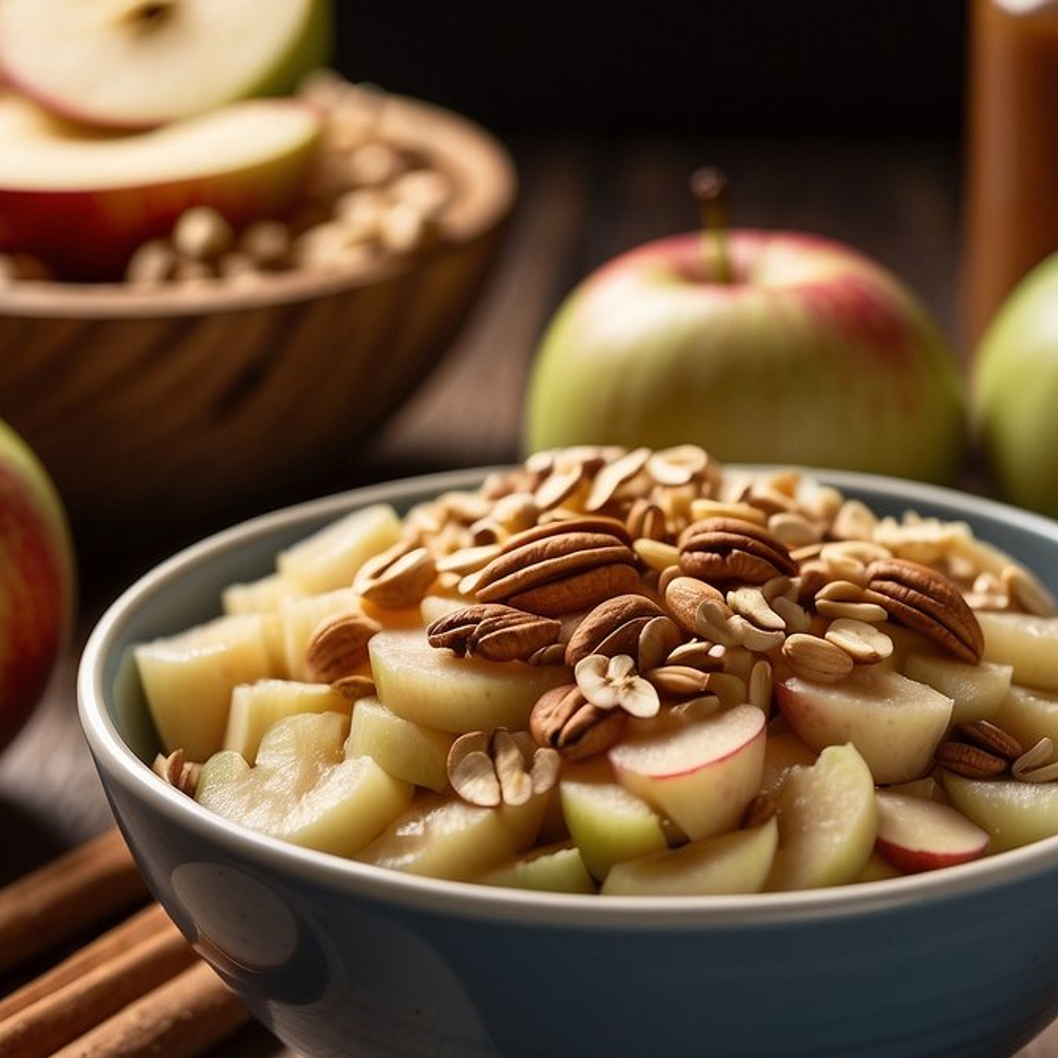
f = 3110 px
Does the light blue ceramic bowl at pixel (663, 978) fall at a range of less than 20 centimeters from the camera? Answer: nope
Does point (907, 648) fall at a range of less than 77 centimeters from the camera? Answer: yep
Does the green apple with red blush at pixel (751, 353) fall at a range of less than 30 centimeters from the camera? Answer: nope
